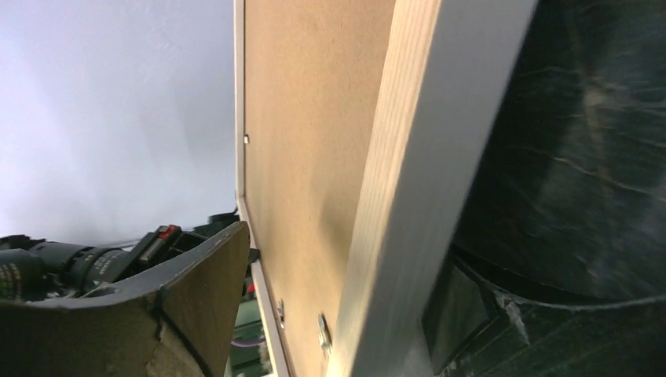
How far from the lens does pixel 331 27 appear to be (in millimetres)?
134

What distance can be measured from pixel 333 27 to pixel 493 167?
0.264 feet

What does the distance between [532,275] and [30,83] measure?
83.9 cm

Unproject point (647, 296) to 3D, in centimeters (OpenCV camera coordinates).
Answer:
(7.2, 2.4, 7.7)

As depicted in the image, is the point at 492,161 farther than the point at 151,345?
Yes

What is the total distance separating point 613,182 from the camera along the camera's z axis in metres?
0.079

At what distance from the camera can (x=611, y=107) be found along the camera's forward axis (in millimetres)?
77

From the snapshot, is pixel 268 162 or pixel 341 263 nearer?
pixel 341 263

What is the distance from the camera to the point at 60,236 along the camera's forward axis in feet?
2.713

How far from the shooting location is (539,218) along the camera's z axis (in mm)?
100

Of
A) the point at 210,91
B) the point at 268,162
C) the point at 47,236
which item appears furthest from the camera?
the point at 47,236

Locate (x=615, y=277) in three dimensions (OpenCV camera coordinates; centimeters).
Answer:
(7.0, 2.2, 8.3)

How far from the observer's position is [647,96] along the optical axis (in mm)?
70

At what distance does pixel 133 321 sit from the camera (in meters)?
0.063

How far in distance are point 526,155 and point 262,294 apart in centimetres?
24.4

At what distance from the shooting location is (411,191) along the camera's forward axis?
7.5 cm

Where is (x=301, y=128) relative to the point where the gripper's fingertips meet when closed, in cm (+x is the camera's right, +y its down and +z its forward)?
(-1.4, -4.9, 2.9)

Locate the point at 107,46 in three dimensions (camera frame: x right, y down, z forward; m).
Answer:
(-0.418, -0.268, 0.630)

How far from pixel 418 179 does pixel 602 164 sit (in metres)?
0.047

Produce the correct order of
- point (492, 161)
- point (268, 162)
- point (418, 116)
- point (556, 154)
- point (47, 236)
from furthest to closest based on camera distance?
1. point (47, 236)
2. point (268, 162)
3. point (492, 161)
4. point (556, 154)
5. point (418, 116)

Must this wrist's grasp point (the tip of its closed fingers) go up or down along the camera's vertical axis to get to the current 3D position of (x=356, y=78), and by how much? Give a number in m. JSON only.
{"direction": "up", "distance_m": 0.055}

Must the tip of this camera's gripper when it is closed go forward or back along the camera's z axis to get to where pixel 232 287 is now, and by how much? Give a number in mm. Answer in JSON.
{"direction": "back", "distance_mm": 26}

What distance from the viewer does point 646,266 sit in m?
0.076

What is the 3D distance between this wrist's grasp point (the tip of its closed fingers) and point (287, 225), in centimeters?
7.7

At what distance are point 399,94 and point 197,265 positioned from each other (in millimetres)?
69

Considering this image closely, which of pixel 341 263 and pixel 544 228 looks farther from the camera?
pixel 341 263
